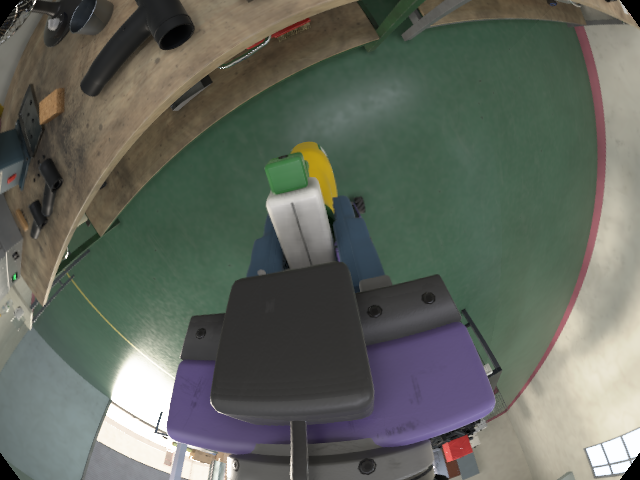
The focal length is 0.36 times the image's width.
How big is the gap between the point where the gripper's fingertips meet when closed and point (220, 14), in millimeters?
391

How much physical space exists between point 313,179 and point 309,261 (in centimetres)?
3.9

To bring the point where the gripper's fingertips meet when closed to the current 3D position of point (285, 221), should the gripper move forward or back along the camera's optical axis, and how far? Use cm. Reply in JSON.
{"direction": "back", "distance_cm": 5.9}

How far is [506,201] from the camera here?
1351 millimetres

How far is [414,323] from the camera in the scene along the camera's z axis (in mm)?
60

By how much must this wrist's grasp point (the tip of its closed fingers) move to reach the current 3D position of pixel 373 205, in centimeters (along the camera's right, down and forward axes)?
(32.7, -19.3, 119.4)

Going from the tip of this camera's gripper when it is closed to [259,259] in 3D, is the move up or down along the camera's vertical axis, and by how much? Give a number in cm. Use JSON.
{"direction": "down", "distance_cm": 2.3}

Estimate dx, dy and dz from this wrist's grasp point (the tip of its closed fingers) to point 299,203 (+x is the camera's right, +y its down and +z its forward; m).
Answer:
(-0.002, -0.001, -0.063)

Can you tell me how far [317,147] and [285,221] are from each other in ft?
0.57

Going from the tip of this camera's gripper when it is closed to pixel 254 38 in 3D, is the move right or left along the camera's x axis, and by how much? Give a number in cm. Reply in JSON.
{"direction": "left", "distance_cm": 9.9}

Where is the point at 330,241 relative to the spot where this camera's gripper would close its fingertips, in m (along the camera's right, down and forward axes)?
(0.011, 0.014, -0.050)

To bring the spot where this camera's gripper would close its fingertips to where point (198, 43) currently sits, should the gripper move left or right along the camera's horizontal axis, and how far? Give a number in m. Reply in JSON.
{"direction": "left", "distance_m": 0.193}

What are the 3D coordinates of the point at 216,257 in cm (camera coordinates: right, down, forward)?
(-71.4, 12.1, 148.5)

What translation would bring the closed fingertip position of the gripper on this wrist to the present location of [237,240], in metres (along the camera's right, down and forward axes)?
(-0.526, 0.017, 1.272)

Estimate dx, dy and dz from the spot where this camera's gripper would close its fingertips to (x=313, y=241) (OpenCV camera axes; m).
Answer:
(0.003, 0.014, -0.052)

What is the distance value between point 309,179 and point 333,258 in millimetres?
40

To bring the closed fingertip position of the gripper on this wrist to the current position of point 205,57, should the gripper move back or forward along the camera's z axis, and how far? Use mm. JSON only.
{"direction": "forward", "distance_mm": 102}

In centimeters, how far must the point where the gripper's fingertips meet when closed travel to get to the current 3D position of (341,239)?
4.9

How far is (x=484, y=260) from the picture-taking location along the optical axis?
5.253ft

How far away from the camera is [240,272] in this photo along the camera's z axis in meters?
1.55
